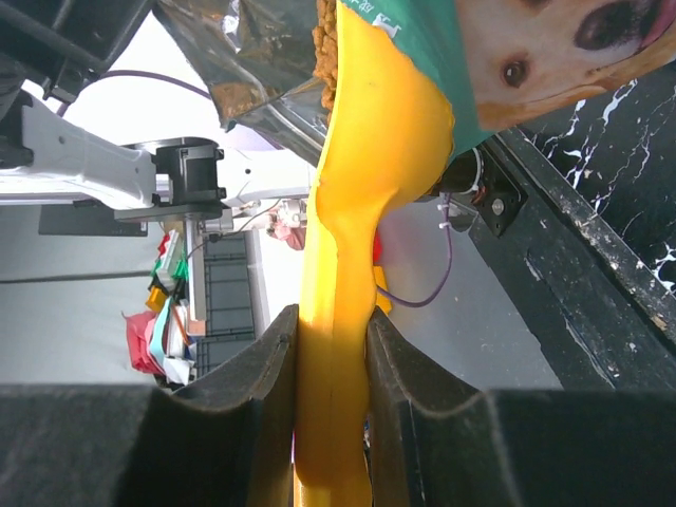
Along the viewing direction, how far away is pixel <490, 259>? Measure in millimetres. 540 mm
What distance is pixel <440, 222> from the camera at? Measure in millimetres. 658 mm
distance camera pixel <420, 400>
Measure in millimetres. 66 mm
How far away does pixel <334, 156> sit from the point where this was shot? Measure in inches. 4.9 in
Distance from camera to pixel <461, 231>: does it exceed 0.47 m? yep
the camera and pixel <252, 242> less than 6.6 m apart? yep
